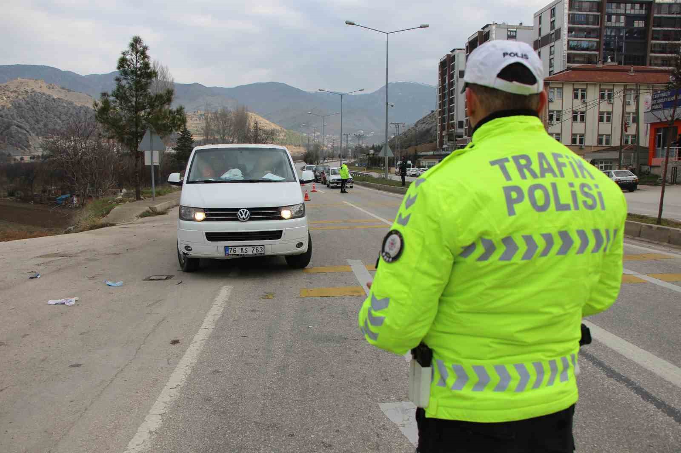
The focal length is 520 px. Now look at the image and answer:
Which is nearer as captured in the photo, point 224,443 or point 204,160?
point 224,443

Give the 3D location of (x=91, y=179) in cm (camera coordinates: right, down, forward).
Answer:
(-1467, -277, 3056)

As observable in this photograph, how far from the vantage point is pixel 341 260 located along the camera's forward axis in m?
9.12

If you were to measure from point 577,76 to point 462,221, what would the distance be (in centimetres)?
8784

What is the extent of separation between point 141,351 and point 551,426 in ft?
13.3

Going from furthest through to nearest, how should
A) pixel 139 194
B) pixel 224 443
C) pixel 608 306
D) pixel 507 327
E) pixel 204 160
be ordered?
1. pixel 139 194
2. pixel 204 160
3. pixel 224 443
4. pixel 608 306
5. pixel 507 327

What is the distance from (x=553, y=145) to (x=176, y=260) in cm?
855

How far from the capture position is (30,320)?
19.2ft

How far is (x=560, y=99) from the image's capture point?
258 feet

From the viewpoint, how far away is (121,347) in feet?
16.1

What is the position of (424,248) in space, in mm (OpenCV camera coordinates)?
(247, 64, 1516)

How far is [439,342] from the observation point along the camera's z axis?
5.36ft

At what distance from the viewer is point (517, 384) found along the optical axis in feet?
5.13

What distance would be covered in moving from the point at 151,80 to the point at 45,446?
21944 mm

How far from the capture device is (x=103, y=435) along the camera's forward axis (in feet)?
10.8

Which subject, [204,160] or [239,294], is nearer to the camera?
[239,294]

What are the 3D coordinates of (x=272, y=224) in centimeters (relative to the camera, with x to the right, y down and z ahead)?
(-100, -3, 763)

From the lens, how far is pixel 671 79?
3394cm

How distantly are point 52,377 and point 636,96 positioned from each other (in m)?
50.6

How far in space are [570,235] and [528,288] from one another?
0.21m

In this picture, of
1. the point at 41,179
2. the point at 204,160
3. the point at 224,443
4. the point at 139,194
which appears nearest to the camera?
the point at 224,443

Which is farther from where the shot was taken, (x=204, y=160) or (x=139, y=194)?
(x=139, y=194)

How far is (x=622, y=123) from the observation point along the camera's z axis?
5728cm
